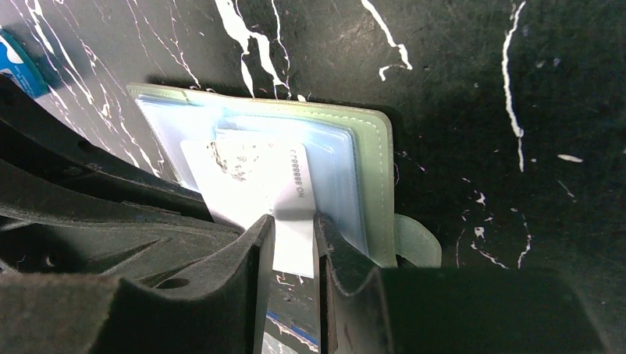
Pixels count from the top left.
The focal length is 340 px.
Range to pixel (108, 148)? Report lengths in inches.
12.4 in

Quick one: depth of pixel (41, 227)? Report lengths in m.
0.133 m

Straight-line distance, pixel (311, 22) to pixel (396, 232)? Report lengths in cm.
7.8 cm

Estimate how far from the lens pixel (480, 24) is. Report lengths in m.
0.074 m

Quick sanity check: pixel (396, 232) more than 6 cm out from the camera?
yes

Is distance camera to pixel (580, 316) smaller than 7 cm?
yes

